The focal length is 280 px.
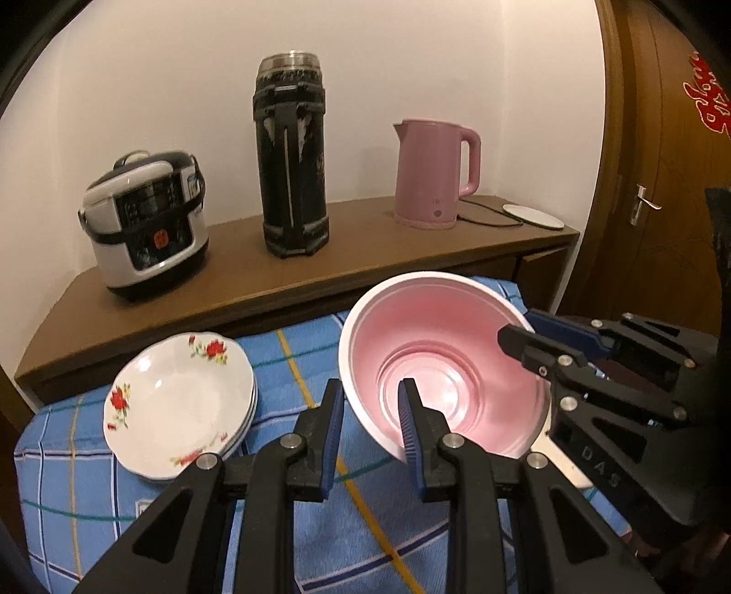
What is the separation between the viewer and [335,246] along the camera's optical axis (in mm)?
470

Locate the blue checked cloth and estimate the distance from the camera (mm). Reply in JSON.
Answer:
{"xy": [297, 357], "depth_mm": 318}

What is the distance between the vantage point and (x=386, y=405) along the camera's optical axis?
173 millimetres

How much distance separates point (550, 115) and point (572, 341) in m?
0.958

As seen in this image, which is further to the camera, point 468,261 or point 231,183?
point 231,183

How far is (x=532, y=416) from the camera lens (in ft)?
0.413

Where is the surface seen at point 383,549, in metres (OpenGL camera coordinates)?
(0.011, -0.176, -0.156)

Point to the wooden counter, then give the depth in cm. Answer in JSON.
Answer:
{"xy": [366, 256], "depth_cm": 43.8}

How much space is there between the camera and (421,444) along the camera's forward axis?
0.080 m

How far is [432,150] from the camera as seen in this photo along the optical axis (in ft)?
1.549

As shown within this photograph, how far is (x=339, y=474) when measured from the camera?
0.210 m

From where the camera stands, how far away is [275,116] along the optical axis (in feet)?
0.962

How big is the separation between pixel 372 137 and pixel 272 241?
0.462 m

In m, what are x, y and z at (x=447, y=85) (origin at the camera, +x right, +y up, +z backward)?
(0.248, 0.718, -0.634)

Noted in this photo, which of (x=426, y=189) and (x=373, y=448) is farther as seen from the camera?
(x=426, y=189)

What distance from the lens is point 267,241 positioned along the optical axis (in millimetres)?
452

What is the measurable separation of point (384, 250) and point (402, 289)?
0.307 m

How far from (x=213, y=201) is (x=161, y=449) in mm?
587

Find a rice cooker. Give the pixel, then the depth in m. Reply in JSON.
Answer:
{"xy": [146, 220], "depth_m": 0.275}

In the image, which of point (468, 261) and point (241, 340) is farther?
point (468, 261)

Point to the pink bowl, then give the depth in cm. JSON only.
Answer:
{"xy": [439, 357], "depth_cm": 19.1}
